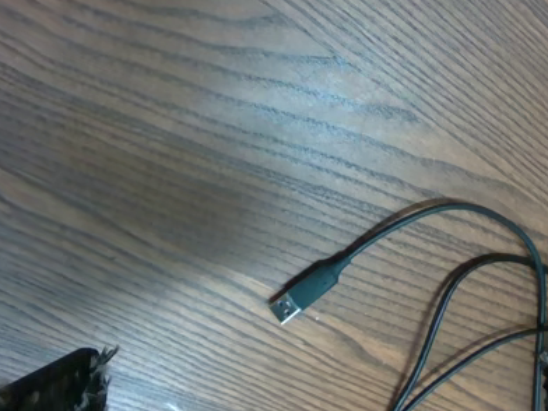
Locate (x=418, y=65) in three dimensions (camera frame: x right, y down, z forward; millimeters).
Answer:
(75, -73, 230)

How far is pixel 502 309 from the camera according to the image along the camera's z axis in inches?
10.74

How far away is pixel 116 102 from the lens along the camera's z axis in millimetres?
212

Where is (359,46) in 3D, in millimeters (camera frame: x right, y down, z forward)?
(43, -79, 223)

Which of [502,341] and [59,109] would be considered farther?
[502,341]

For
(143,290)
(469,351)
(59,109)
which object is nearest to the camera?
(59,109)

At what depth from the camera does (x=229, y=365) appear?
0.821 ft

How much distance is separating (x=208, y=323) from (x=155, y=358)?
32mm

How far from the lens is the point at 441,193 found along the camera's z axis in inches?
9.76

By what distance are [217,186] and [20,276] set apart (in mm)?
98

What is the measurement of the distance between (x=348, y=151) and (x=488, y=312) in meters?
0.14

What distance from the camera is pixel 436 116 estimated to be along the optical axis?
0.779 feet

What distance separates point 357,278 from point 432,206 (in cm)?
5.9

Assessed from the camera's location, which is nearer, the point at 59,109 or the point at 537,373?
the point at 59,109

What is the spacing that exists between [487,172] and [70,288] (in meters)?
0.23

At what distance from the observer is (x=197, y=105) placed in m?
0.22

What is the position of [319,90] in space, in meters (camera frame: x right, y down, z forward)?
(0.023, -0.057, 0.225)

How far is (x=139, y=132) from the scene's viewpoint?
21.7cm

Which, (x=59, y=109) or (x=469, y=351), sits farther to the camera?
(x=469, y=351)

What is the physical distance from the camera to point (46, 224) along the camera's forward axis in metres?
0.22

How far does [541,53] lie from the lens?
0.784 feet

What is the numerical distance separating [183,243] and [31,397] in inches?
6.08

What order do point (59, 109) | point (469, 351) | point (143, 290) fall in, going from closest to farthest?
point (59, 109) < point (143, 290) < point (469, 351)
